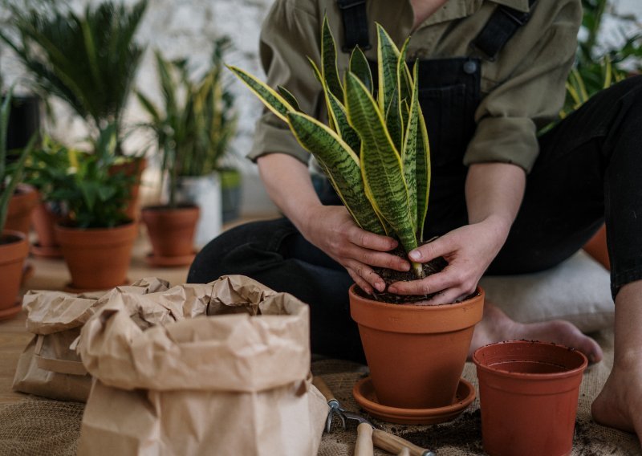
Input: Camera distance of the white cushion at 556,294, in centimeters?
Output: Roughly 157.8 cm from the viewpoint.
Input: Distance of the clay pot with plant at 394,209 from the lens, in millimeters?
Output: 1151 mm.
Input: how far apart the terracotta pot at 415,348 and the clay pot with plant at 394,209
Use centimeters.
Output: Roughly 16.5 cm in a straight line.
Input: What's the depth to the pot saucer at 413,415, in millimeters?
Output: I'd estimate 1239 mm.
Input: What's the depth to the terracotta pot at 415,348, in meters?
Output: 1.210 m.
